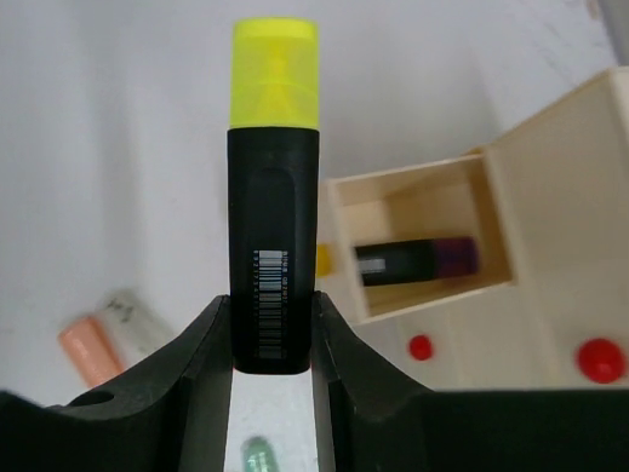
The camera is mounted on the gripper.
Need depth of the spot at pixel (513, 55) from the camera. 49 centimetres.
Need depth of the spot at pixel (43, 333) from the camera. 33 centimetres.
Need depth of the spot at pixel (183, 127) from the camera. 38 centimetres.
